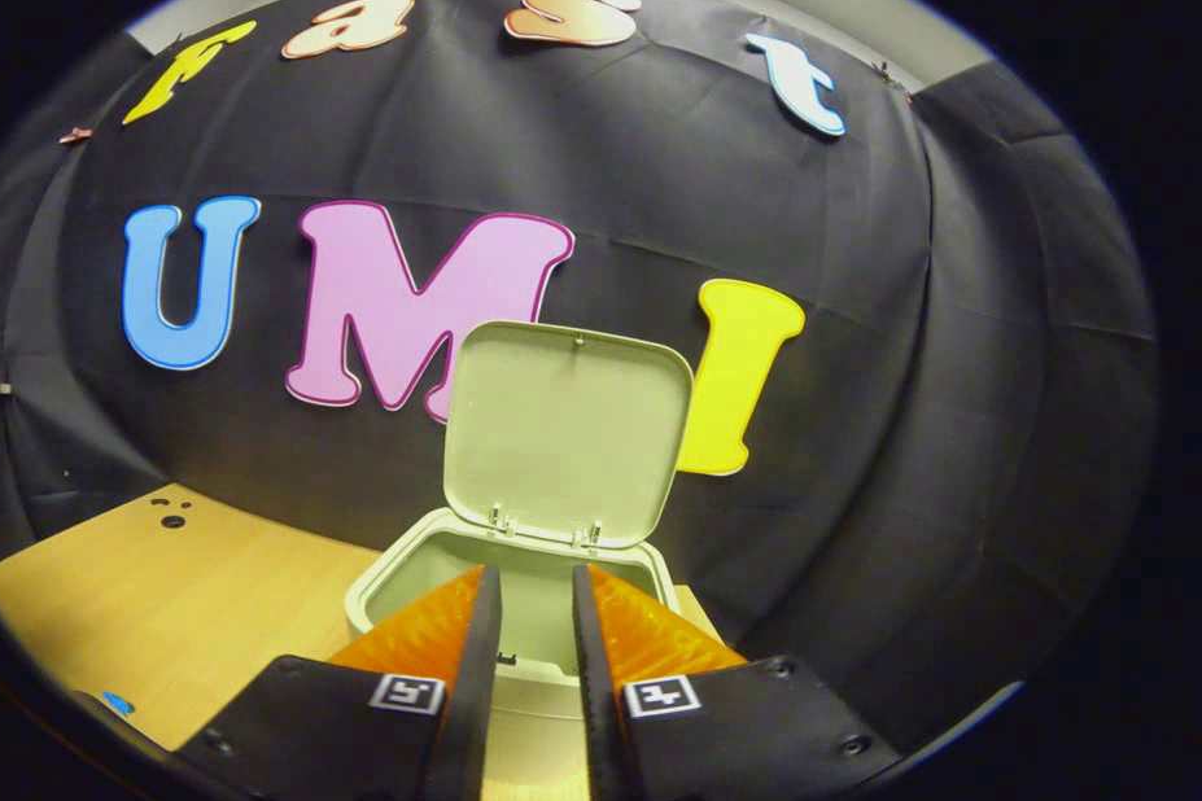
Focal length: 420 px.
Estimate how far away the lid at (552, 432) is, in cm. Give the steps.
True size ≈ 18.8 cm
Edge pixels: (448, 414), (677, 454)
Size in the image = √((677 − 448)² + (454 − 414)²) = 232 px
Distance = focal length × true size ÷ size in the image = 420 × 18.8 ÷ 232 = 34.0 cm
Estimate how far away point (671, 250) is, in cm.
44.9
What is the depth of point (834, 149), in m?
0.395
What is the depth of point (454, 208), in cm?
43.5
